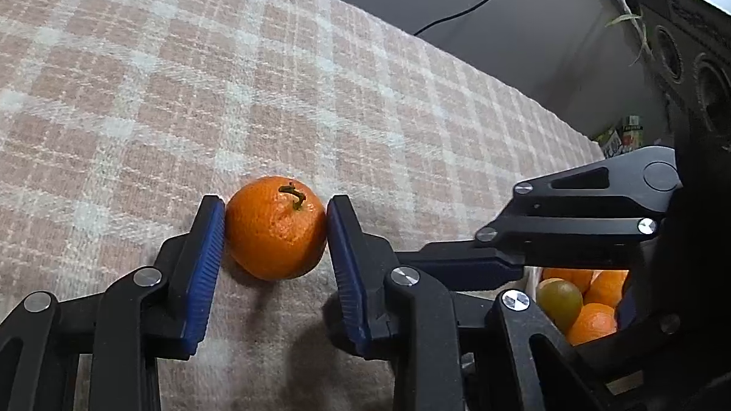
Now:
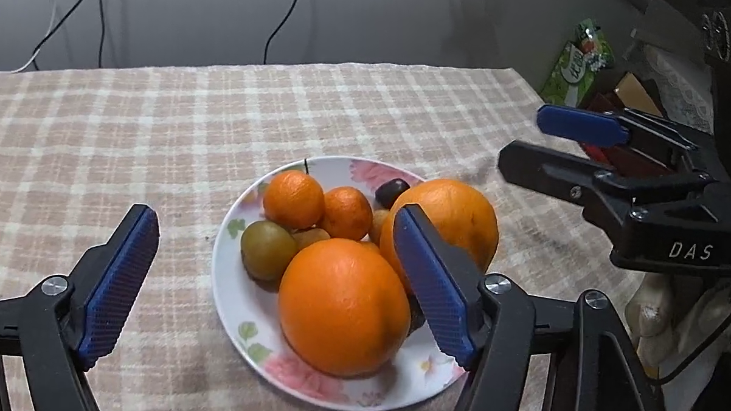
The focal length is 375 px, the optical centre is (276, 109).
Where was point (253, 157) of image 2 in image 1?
[486, 180]
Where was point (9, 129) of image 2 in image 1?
[175, 27]
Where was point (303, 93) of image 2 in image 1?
[499, 111]
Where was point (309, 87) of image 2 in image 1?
[501, 107]
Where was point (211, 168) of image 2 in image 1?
[462, 185]
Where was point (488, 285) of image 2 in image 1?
on the gripper
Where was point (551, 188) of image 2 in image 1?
on the gripper
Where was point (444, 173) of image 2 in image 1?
hidden
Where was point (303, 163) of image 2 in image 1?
hidden
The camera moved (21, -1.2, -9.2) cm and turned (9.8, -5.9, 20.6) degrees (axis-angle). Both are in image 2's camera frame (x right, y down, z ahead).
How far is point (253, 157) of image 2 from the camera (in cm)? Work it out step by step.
In image 1: (486, 180)
Lens distortion: too large to triangulate
Depth ≈ 30.5 cm
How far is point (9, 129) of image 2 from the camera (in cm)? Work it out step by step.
In image 1: (175, 27)
Lens distortion: too large to triangulate
Depth ≈ 28.4 cm
